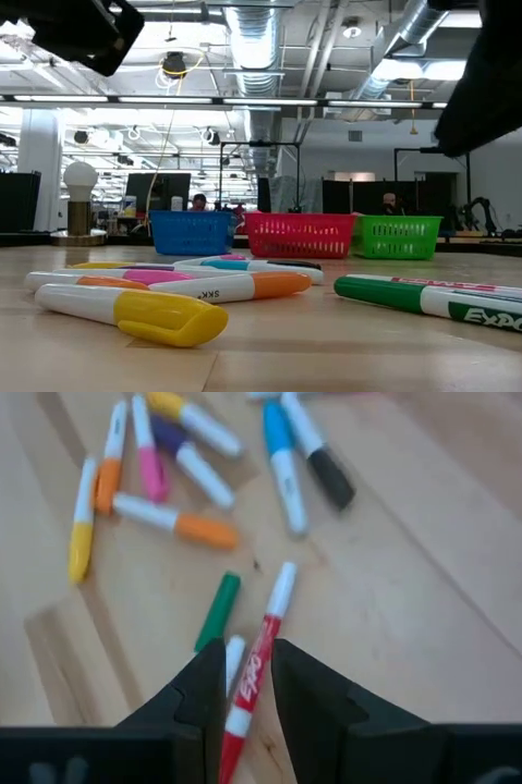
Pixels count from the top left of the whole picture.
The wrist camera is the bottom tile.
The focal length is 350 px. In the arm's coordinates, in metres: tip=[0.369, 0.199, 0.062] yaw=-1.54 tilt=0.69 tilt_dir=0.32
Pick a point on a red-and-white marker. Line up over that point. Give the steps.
Red-and-white marker: pixel (253, 667)
Going straight down, the gripper lands at: (269, 668)
Offset right in the image ≈ -0.007 m
Offset up in the image ≈ 0.000 m
Image right, in the arm's axes = (cos(yaw), sin(yaw)) = (cos(-1.54), sin(-1.54)) = (0.031, -1.000)
Image up, in the arm's axes = (-sin(yaw), cos(yaw)) = (1.000, 0.031)
Move = offset right * image right + offset up * image up = -0.007 * (0.031, -1.000) + 0.000 * (1.000, 0.031) = (0.000, 0.007) m
Goal = tip + move = (0.369, 0.199) + (0.000, 0.007) = (0.369, 0.206) m
Distance to move = sqrt(0.000^2 + 0.007^2) = 0.007 m
Lined up before moving (within 0.02 m)? 0.007 < 0.02, so yes
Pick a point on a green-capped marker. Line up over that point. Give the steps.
Green-capped marker: pixel (218, 613)
Going straight down, the gripper lands at: (269, 668)
Offset right in the image ≈ -0.025 m
Offset up in the image ≈ 0.029 m
Image right, in the arm's axes = (cos(yaw), sin(yaw)) = (cos(-1.54), sin(-1.54)) = (0.031, -1.000)
Image up, in the arm's axes = (-sin(yaw), cos(yaw)) = (1.000, 0.031)
Move = offset right * image right + offset up * image up = -0.025 * (0.031, -1.000) + 0.029 * (1.000, 0.031) = (0.028, 0.026) m
Goal = tip + move = (0.369, 0.199) + (0.028, 0.026) = (0.397, 0.225) m
Distance to move = sqrt(0.028^2 + 0.026^2) = 0.038 m
Lined up before moving (within 0.02 m)? 0.038 >= 0.02, so no
